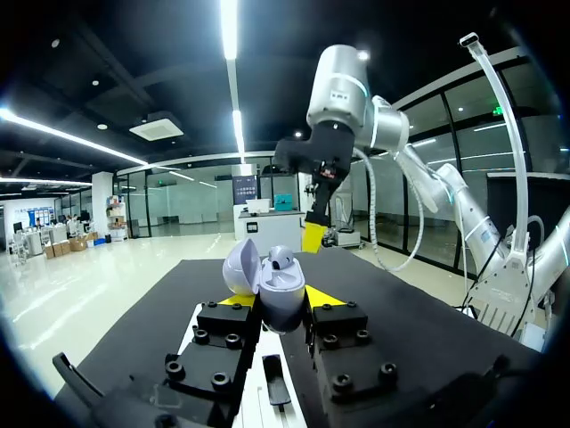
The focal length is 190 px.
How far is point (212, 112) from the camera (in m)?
2.885
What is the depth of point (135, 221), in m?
4.234
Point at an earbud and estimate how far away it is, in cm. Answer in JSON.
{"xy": [280, 254], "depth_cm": 11.2}
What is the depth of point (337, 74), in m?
0.233
